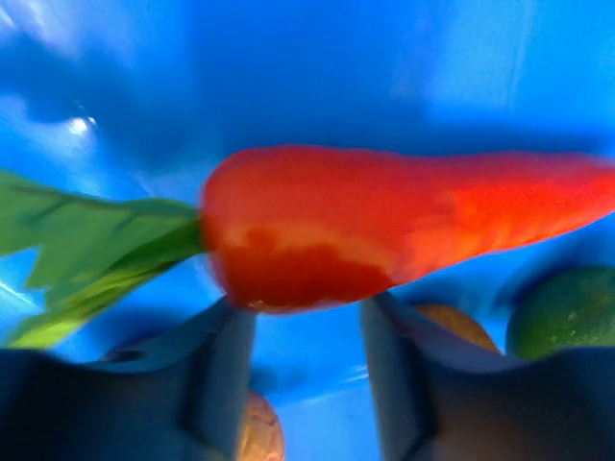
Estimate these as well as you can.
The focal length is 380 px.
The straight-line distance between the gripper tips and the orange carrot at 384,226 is 56 mm.
